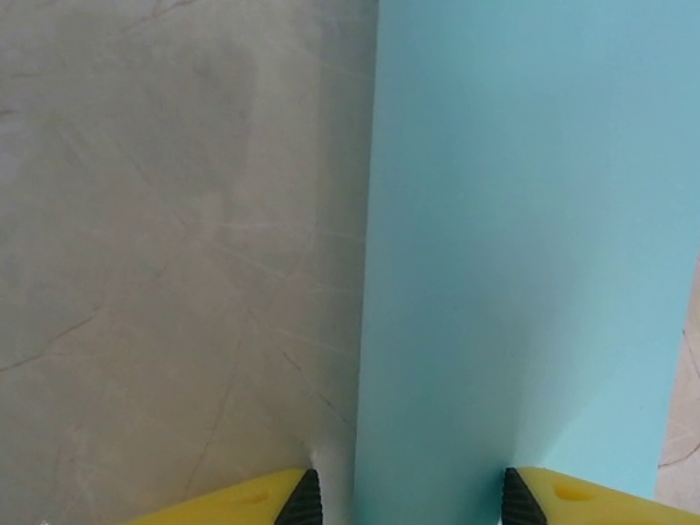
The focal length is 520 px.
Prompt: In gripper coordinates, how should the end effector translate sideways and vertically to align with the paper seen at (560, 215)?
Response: Right by 28 millimeters, up by 43 millimeters.

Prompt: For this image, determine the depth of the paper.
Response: Around 99 millimeters.

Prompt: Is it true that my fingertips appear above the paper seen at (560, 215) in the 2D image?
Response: No.

